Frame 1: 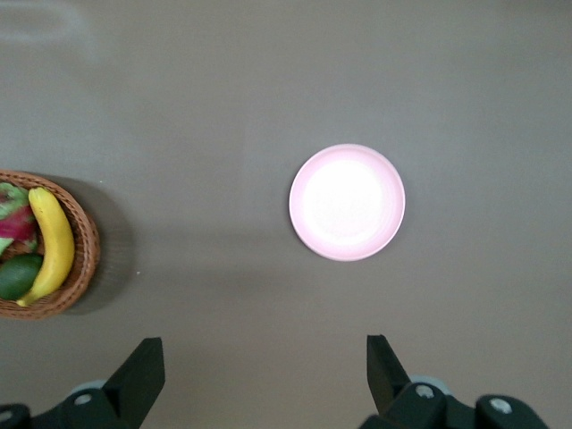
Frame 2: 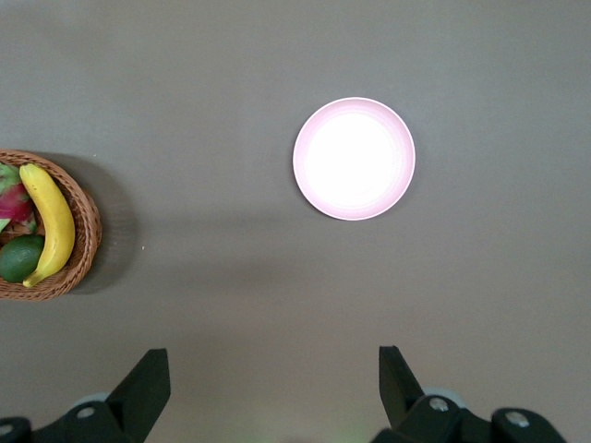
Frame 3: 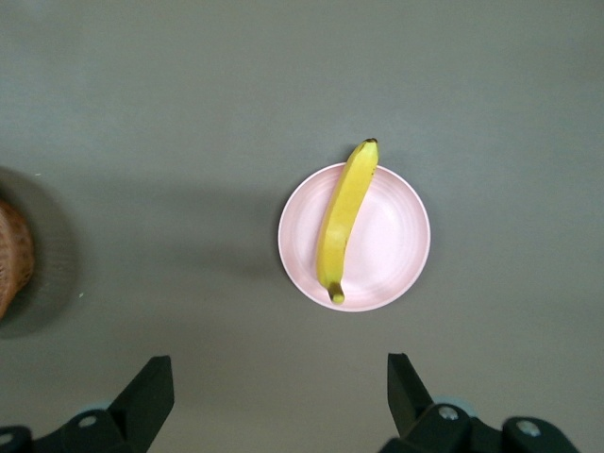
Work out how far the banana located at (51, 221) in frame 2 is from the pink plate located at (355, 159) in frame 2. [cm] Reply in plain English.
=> The distance from the banana located at (51, 221) in frame 2 to the pink plate located at (355, 159) in frame 2 is 50 centimetres.
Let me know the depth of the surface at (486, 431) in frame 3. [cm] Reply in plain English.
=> From where the picture was taken, the surface at (486, 431) in frame 3 is about 10 centimetres away.
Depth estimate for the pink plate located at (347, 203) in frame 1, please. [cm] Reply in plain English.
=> Measured from the camera, the pink plate located at (347, 203) in frame 1 is 61 centimetres away.
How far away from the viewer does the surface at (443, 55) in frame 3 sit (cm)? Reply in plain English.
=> The surface at (443, 55) in frame 3 appears at a camera distance of 46 centimetres.
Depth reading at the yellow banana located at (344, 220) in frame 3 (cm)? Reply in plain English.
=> The z-distance from the camera to the yellow banana located at (344, 220) in frame 3 is 44 centimetres.
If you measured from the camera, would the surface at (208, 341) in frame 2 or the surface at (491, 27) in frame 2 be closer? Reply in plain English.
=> The surface at (208, 341) in frame 2 and the surface at (491, 27) in frame 2 differ in depth, and the closer of them is the surface at (491, 27) in frame 2.
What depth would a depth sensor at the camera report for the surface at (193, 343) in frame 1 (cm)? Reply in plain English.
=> The surface at (193, 343) in frame 1 lies at roughly 64 centimetres from the camera.
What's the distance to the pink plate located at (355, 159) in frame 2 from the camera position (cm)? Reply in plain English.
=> Along the camera's viewing axis, the pink plate located at (355, 159) in frame 2 is 59 centimetres out.
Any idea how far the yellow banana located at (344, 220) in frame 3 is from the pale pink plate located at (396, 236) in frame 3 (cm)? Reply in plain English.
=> The estimated distance from the pale pink plate located at (396, 236) in frame 3 to the yellow banana located at (344, 220) in frame 3 is 9 centimetres.
